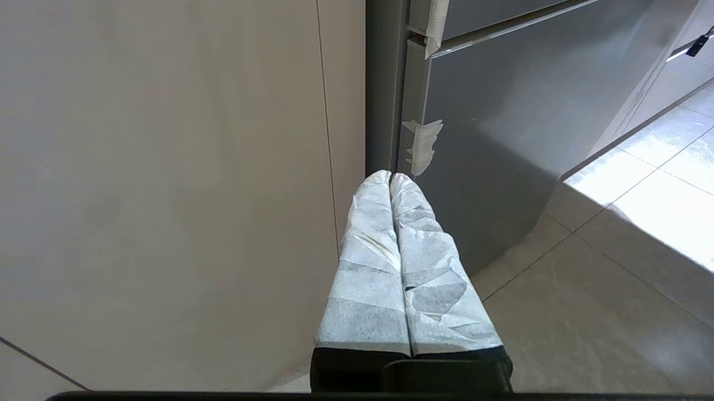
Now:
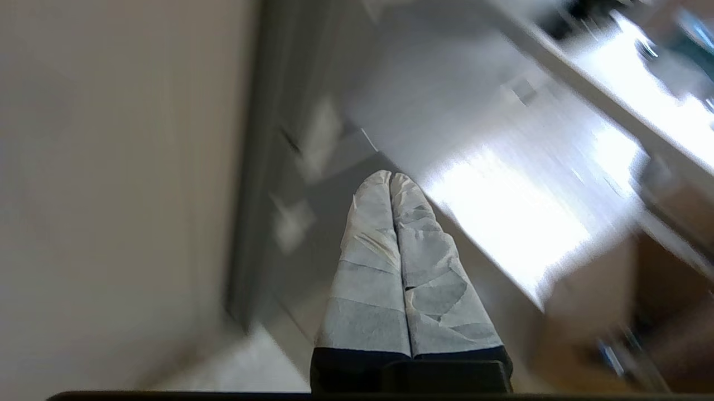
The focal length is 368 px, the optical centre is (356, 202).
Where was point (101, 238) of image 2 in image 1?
[264, 122]
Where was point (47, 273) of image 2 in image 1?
[225, 147]
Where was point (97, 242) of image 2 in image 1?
[261, 125]
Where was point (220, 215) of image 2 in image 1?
[359, 137]
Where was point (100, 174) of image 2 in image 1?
[265, 37]
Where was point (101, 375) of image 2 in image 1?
[259, 309]
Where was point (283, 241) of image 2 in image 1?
[420, 159]
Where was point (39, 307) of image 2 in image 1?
[218, 188]
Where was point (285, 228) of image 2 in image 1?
[422, 138]
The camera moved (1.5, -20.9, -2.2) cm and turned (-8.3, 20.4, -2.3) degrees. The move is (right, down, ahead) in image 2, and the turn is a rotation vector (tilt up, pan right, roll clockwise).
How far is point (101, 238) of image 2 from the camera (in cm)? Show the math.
Same point in image 1: (264, 122)
Lens distortion: small
Without the rotation = (264, 122) rotated by (8.3, -20.4, 2.3) degrees = (100, 35)
Parallax in y = 35 - 238 = -203 px
Pixels from centre = 35 - 202 = -167 px
Depth = (focal length · move down - pixels from centre · move ahead) / parallax = (368 · (-20.9) - (-167) · (-2.2)) / (-203) = (-7691.2 - 367.4) / (-203) = -8058.6 / (-203) = 39.7 cm
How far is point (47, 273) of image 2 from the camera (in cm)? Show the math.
Same point in image 1: (225, 147)
Lens distortion: small
Without the rotation = (225, 147) rotated by (8.3, -20.4, 2.3) degrees = (42, 60)
Parallax in y = 60 - 273 = -213 px
Pixels from centre = 60 - 202 = -142 px
Depth = (focal length · move down - pixels from centre · move ahead) / parallax = (368 · (-20.9) - (-142) · (-2.2)) / (-213) = (-7691.2 - 312.4) / (-213) = -8003.6 / (-213) = 37.6 cm
